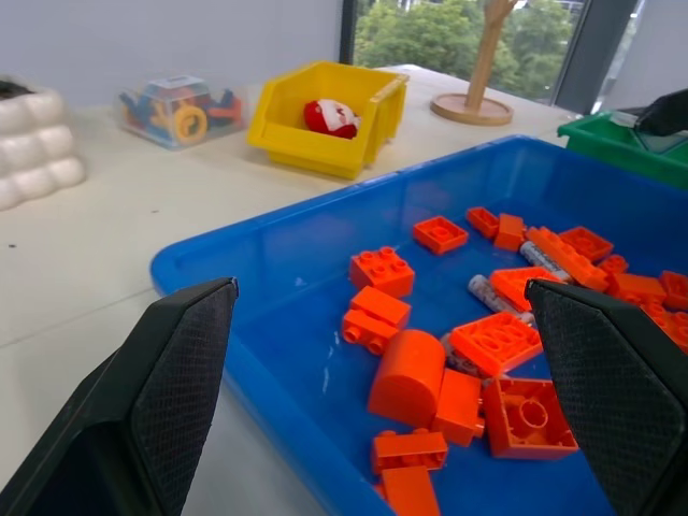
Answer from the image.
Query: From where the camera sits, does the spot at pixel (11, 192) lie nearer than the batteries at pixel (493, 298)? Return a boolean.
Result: False
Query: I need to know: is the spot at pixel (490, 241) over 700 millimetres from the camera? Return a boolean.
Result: False
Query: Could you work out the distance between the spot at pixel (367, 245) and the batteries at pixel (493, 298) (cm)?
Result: 9.1 centimetres
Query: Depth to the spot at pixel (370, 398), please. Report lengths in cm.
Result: 19.7 centimetres
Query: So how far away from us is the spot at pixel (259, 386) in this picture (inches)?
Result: 5.6 inches
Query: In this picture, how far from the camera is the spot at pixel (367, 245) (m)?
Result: 0.297 metres
